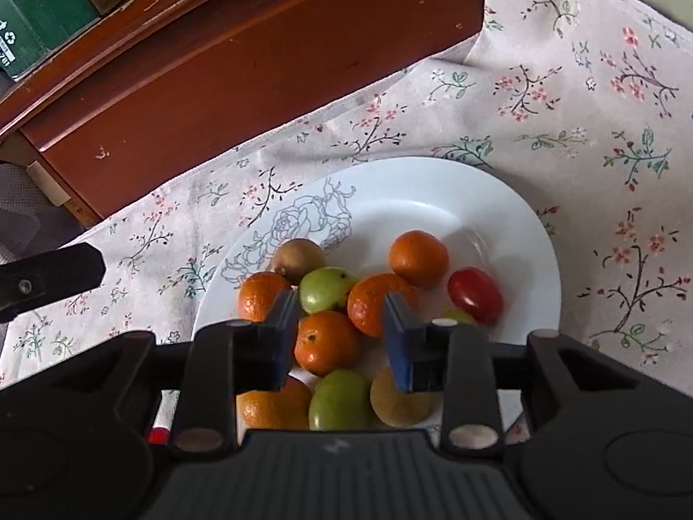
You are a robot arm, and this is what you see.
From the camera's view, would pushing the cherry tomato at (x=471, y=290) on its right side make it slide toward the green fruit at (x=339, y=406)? yes
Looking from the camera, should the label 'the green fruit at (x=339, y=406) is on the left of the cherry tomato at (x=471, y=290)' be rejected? no
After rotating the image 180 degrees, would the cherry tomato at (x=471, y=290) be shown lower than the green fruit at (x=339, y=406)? yes
